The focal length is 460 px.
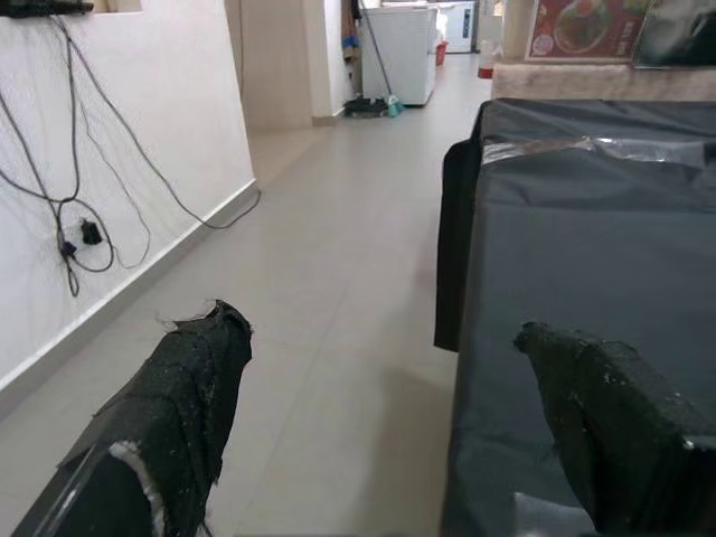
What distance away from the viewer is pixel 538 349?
0.096 meters

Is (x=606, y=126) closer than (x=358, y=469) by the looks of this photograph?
Yes

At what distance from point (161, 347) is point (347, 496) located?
87.6 centimetres

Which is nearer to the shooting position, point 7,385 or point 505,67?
point 505,67

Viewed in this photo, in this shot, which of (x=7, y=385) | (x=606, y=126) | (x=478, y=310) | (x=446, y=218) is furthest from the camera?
(x=7, y=385)

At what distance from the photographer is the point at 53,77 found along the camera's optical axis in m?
1.102

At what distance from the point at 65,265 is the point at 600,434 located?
1.381 m

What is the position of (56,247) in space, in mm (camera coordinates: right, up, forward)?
(-784, 44, 1158)

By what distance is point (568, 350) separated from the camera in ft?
0.278

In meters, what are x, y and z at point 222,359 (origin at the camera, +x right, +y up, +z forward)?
(-0.026, -0.018, 0.084)

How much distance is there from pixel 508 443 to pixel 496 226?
165 millimetres

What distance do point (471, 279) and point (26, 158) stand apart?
1193 mm

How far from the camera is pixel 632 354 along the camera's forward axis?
0.077 m

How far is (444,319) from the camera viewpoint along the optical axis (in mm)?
867

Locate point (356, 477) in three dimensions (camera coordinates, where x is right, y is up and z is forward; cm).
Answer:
(-1.3, -41.2, 87.9)

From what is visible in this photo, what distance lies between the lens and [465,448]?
15.4 cm

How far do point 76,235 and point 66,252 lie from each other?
0.055 metres

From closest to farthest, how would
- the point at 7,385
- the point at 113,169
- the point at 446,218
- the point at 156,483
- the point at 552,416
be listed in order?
the point at 156,483 → the point at 552,416 → the point at 446,218 → the point at 7,385 → the point at 113,169

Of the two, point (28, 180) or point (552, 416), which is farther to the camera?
point (28, 180)

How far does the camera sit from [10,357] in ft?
3.512

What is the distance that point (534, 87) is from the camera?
34.17 inches

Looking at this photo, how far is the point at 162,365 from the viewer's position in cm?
7.3

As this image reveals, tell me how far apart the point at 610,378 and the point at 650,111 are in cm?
54.9
